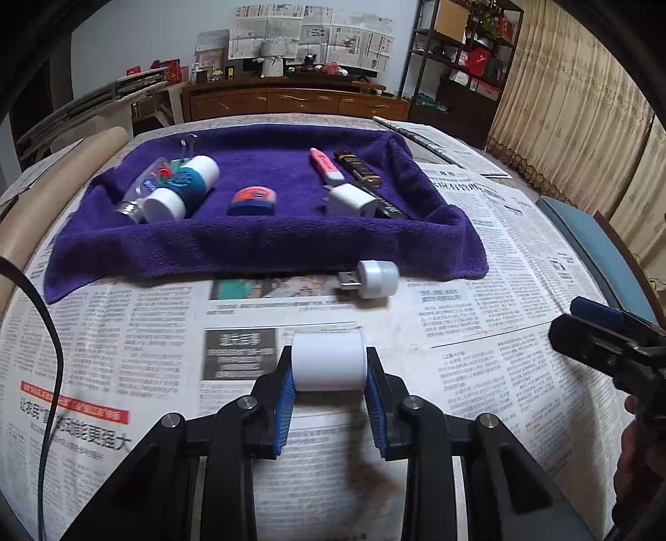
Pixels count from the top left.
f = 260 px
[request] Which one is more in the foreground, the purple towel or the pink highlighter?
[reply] the purple towel
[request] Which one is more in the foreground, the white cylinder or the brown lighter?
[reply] the white cylinder
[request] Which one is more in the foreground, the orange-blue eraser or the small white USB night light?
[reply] the small white USB night light
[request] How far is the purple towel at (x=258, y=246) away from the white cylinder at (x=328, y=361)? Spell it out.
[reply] eight centimetres
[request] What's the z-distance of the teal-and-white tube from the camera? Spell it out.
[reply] sixteen centimetres
